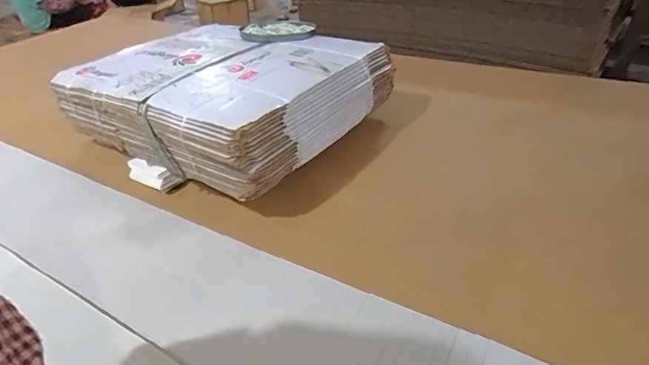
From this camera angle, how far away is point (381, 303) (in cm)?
49.7

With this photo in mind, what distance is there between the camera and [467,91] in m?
1.04

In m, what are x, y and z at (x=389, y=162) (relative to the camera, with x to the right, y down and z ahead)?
(0.140, -0.042, 0.915)

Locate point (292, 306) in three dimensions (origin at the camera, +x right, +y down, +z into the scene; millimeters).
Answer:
(-39, 149, 511)

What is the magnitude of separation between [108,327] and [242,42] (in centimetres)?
63.8

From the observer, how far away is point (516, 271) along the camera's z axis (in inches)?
36.50

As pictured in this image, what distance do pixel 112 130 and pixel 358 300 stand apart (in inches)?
21.57

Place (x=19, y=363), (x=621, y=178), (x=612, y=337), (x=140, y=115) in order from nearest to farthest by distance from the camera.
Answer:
(x=19, y=363) < (x=140, y=115) < (x=621, y=178) < (x=612, y=337)

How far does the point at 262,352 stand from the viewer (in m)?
0.47

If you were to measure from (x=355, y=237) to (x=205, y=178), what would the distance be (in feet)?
1.58

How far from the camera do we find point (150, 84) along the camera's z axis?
28.69 inches

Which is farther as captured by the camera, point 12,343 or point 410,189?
point 410,189

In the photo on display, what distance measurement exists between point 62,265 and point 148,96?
27.9 cm

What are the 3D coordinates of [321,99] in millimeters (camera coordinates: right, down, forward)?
(-5, -135, 695)

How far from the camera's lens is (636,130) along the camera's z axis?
2.543 ft

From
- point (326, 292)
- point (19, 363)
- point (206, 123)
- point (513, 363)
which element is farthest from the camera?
point (206, 123)

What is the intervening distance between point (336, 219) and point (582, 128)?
0.56 m

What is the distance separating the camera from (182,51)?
907mm

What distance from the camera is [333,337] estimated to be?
474 mm

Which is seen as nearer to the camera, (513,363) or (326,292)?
(513,363)

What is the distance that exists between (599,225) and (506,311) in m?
0.28

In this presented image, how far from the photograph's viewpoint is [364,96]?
803mm

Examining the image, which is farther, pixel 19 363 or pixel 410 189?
pixel 410 189
